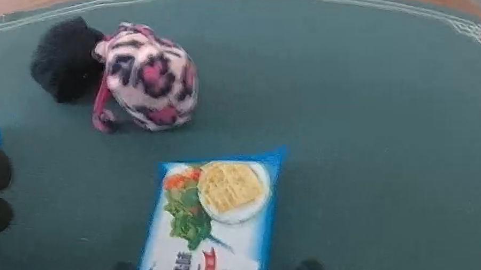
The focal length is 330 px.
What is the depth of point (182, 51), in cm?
15.3
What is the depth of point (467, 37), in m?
0.242
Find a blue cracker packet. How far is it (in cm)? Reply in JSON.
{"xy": [202, 267], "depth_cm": 10.6}
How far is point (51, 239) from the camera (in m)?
0.140
